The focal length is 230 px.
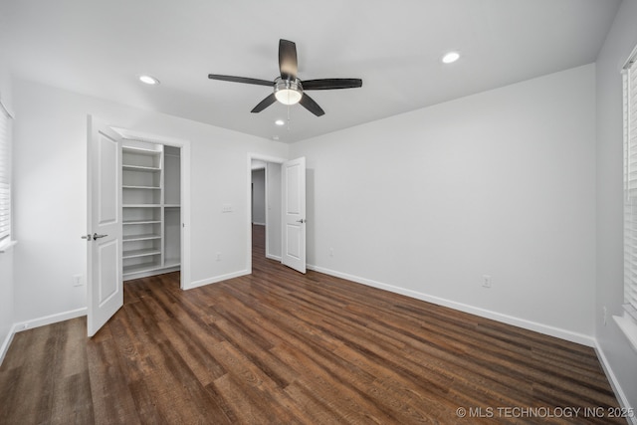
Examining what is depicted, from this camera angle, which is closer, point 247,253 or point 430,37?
point 430,37

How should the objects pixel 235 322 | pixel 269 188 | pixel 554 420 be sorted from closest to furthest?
pixel 554 420
pixel 235 322
pixel 269 188

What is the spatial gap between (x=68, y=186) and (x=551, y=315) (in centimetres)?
514

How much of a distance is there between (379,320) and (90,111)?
4037mm

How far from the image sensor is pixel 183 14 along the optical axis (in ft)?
5.04

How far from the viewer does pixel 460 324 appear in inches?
95.3

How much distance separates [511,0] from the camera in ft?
4.69

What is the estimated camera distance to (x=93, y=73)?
222 centimetres

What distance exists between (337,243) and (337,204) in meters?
0.67

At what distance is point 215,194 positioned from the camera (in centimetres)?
375

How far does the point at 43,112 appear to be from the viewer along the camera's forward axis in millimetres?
2434

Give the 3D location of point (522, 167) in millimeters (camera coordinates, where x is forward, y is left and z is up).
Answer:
(2361, -2059, 453)

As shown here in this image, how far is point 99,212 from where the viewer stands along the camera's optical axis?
2.33 m

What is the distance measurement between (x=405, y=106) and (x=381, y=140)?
0.57 meters

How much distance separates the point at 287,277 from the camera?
13.2 feet

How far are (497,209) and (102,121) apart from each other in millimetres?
4222

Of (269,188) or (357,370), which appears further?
(269,188)

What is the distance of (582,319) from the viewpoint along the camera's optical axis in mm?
2102

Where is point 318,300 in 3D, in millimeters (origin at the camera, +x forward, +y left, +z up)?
(3055, -7, -1146)

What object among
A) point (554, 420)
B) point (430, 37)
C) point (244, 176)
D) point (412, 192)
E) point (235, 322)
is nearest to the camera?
point (554, 420)

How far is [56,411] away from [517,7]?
3784mm

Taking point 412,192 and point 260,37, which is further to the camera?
point 412,192

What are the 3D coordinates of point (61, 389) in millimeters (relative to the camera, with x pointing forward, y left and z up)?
(1579, 1740, -1198)
